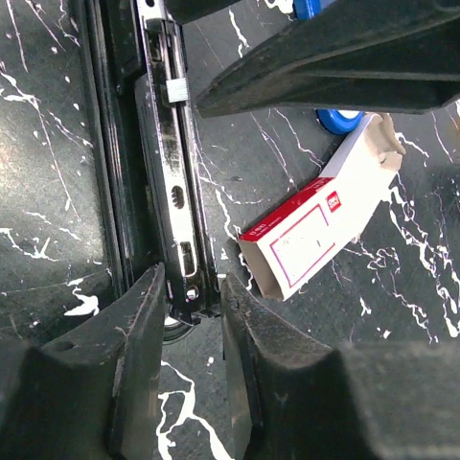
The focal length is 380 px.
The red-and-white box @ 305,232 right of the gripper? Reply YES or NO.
YES
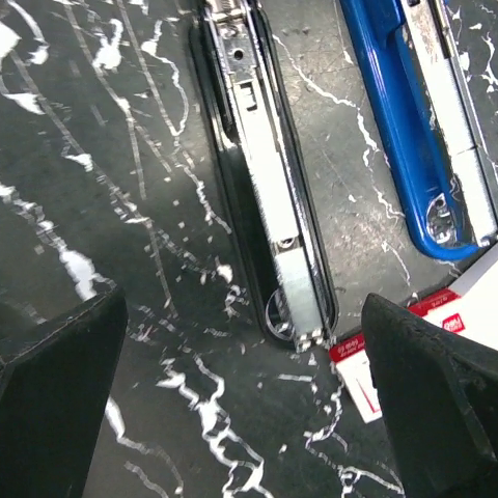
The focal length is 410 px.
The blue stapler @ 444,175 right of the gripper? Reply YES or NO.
YES
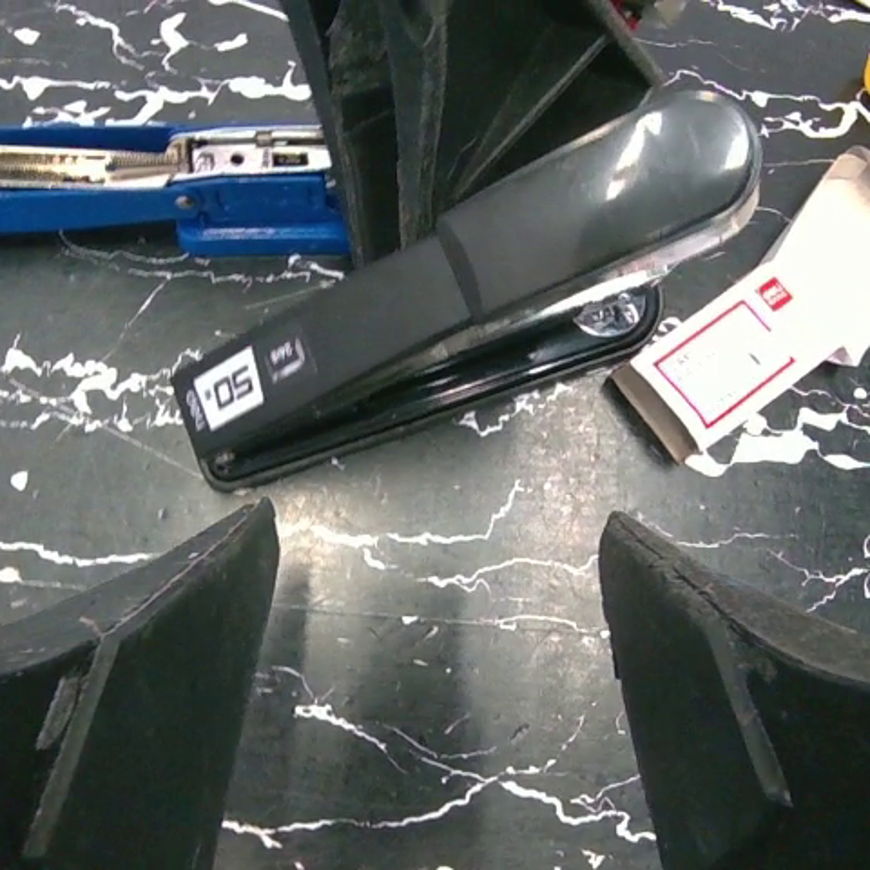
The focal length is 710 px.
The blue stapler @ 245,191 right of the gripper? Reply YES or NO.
NO
